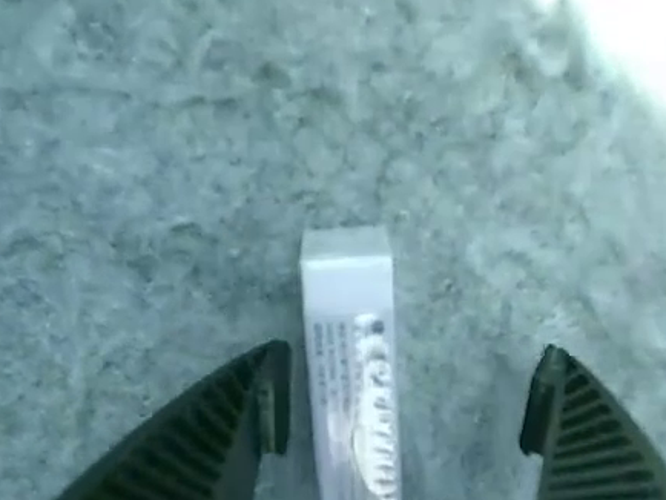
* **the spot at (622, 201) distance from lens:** 0.122m
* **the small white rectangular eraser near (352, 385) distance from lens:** 0.121m
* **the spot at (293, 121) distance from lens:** 0.119m
